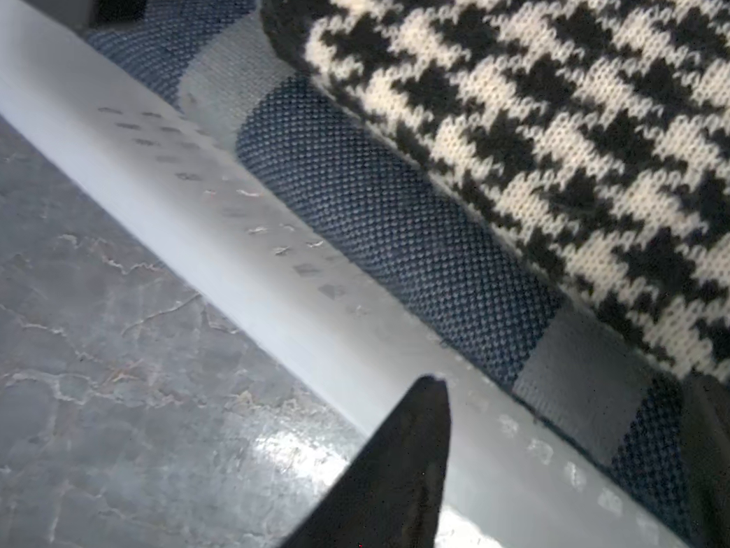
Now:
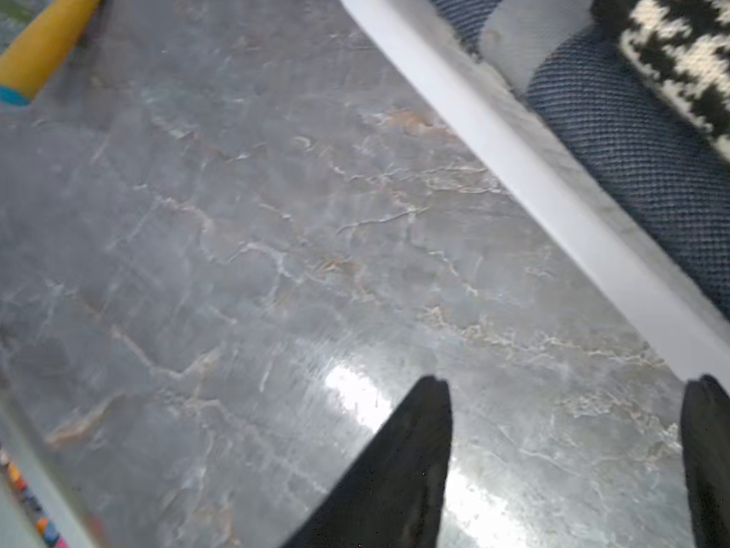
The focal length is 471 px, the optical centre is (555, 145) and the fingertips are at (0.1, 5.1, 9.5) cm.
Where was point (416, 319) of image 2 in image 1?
[224, 409]
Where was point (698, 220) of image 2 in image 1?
[421, 265]
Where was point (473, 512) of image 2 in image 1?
out of view
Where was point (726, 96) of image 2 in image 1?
[415, 131]
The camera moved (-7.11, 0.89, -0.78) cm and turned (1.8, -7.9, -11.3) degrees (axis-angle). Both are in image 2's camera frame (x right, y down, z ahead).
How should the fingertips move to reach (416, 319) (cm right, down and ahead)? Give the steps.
Same point in image 1: (224, 409)
Lens distortion: small
Without the rotation = (224, 409) rotated by (-1.8, 7.9, 11.3) degrees = (267, 345)
Disparity in x = 267 - 416 = -149 px
Pixels from centre = 267 - 555 = -288 px
Depth = (focal length * move right - pixels from centre * move ahead) / disparity = (471 * (-7.11) - (-288) * (-0.78)) / (-149) = (-3348.81 - 224.64) / (-149) = -3573.45 / (-149) = 24.0 cm
Right of the camera: about -7.1 cm
Down from the camera: about 8.3 cm
Offset = (right, down, depth) - fingertips = (-7.1, 8.3, 24.0) - (0.1, 5.1, 9.5) = (-7.2, 3.2, 14.5) cm
Between the fingers? no
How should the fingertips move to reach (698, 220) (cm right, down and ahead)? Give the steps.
Same point in image 1: (421, 265)
Lens distortion: small
Without the rotation = (421, 265) rotated by (-1.8, 7.9, 11.3) degrees = (466, 255)
Disparity in x = 466 - 698 = -232 px
Pixels from centre = 466 - 555 = -89 px
Depth = (focal length * move right - pixels from centre * move ahead) / disparity = (471 * (-7.11) - (-89) * (-0.78)) / (-232) = (-3348.81 - 69.42) / (-232) = -3418.23 / (-232) = 14.7 cm
Right of the camera = (x - centre x) * depth / focal length = (698 - 555) * 14.7 / 471 = 4.5 cm
Down from the camera = (y - centre y) * depth / focal length = (220 - 145) * 14.7 / 471 = 2.3 cm
Offset = (right, down, depth) - fingertips = (4.5, 2.3, 14.7) - (0.1, 5.1, 9.5) = (4.4, -2.8, 5.2) cm
Between the fingers? no
